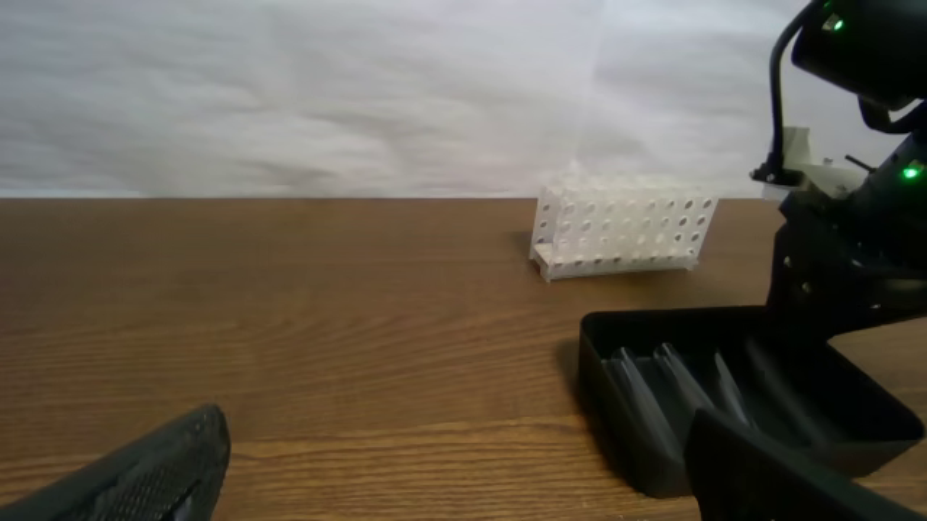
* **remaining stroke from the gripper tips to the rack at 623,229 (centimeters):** 37.5
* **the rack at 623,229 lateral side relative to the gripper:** right
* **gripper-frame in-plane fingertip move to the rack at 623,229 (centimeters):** 16.1 right / 10.7 down
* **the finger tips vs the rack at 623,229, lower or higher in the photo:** lower
